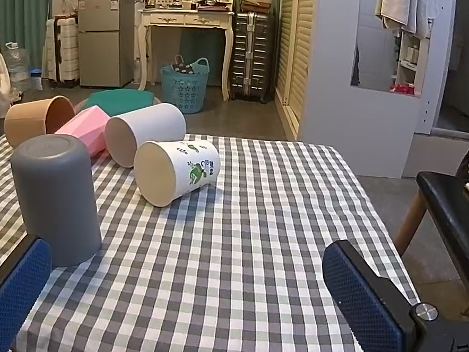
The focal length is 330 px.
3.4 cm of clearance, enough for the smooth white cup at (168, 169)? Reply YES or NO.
NO.
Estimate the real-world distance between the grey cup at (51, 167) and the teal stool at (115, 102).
64.5 cm.
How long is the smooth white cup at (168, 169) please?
9.8 cm.
